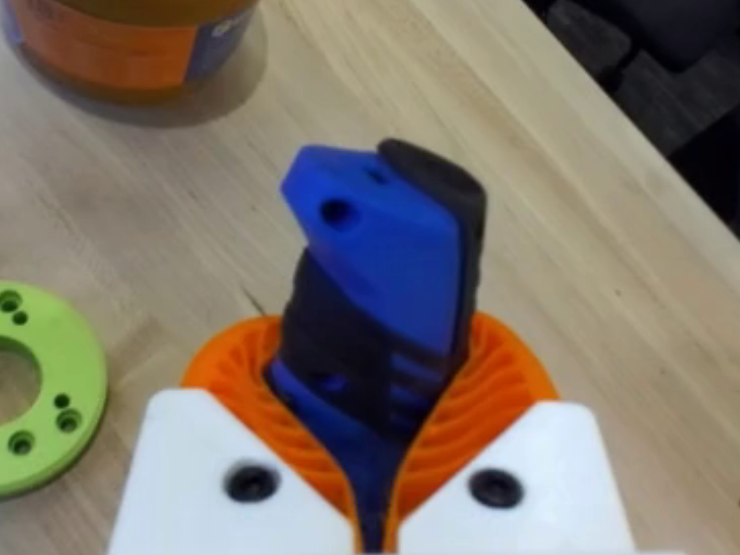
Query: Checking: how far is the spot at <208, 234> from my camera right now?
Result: 383 mm or so.
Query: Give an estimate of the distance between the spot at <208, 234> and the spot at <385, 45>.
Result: About 184 mm.
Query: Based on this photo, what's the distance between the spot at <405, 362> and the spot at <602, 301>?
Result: Somewhere around 349 mm.
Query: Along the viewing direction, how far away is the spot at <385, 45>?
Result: It's about 479 mm away.
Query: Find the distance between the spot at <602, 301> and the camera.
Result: 479 mm.
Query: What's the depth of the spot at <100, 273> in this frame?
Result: Estimated at 354 mm.
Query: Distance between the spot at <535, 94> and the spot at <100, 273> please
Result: Somewhere around 321 mm.
